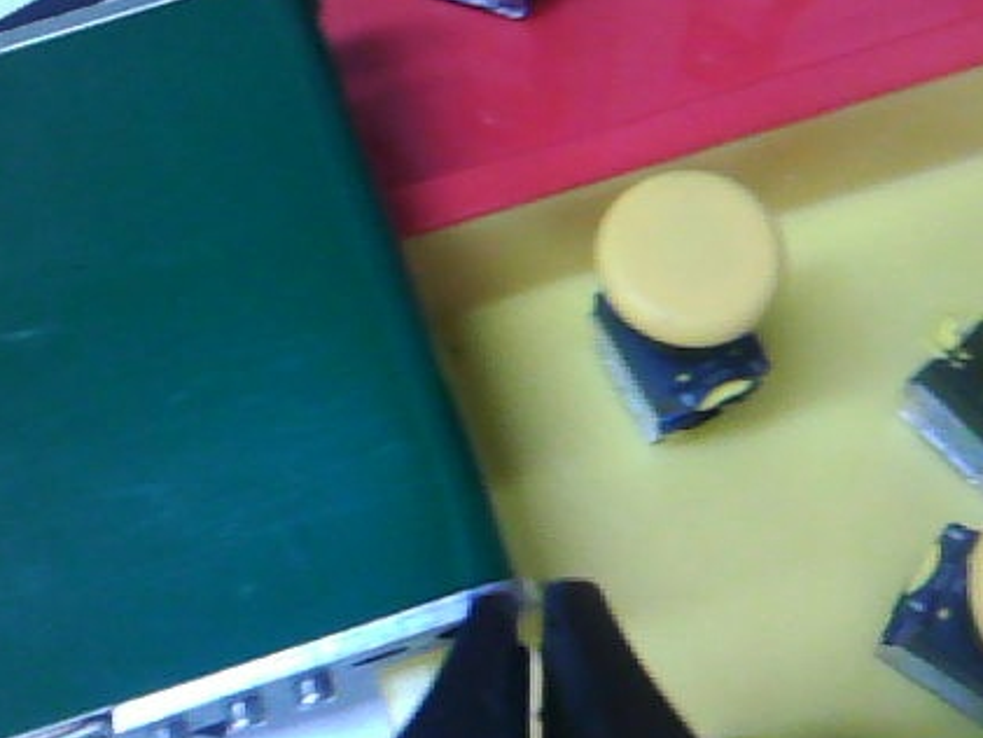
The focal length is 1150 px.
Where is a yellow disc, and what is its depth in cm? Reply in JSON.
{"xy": [689, 244], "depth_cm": 22.9}
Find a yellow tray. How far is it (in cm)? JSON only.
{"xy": [753, 542], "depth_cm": 28.5}
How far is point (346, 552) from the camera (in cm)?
22.1
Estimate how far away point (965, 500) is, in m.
0.286
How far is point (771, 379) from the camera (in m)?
0.299
